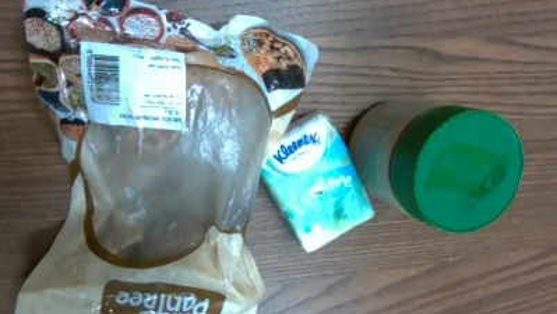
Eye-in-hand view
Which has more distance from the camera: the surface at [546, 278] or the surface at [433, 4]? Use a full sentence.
When the surface at [433, 4] and the surface at [546, 278] are compared by camera distance, the farther is the surface at [546, 278].
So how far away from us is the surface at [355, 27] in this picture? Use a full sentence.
Seen from the camera, the surface at [355, 27] lies at a depth of 29.8 centimetres.
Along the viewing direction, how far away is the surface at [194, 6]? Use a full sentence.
The distance from the camera to the surface at [194, 6] is 27.0 centimetres.
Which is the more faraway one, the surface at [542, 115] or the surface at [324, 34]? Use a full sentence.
Of the two, the surface at [542, 115] and the surface at [324, 34], the farther is the surface at [542, 115].
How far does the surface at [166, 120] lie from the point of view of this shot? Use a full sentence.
In this image, the depth of the surface at [166, 120] is roughly 22.6 centimetres.
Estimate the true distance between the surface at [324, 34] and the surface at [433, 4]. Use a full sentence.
Taking depth into account, the surface at [324, 34] and the surface at [433, 4] are 7.8 centimetres apart.
